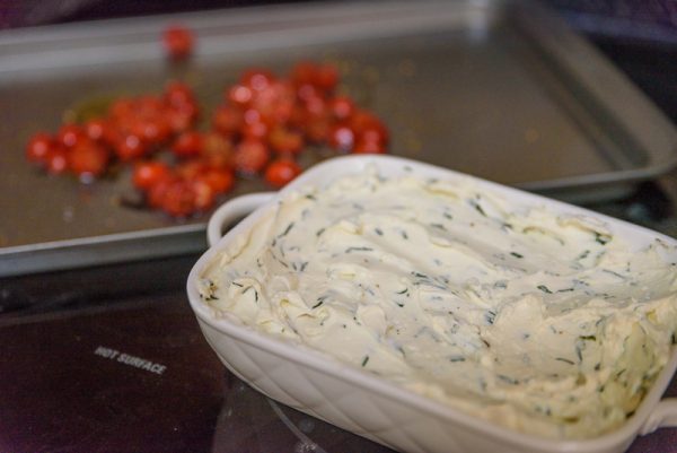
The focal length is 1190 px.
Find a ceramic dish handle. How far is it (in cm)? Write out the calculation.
Position in the image: (233, 214)
Edges: (207, 233), (274, 192)
Apparent span = √((274 - 207)² + (233 - 192)²) = 79 px
True span ≈ 4.2 cm
Depth = focal length × true span / apparent span = 1190 × 4.2 / 79 = 63.3 cm
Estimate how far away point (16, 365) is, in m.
0.61
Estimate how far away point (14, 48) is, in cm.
85.2
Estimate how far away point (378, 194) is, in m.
0.64
